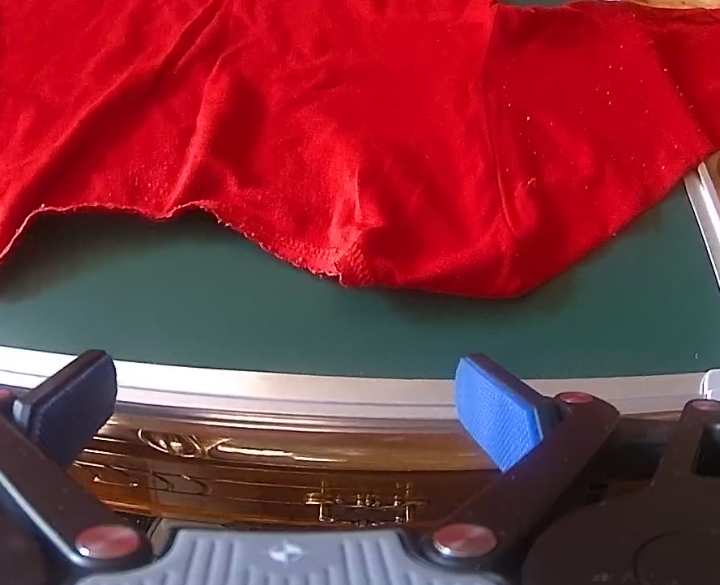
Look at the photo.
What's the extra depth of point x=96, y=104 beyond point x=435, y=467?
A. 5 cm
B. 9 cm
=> A.
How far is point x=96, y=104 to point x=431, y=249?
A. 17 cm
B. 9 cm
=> A.
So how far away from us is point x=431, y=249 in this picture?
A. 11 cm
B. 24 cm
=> B.
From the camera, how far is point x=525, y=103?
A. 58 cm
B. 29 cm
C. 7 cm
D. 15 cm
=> B.
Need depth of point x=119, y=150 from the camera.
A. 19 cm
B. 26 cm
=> B.
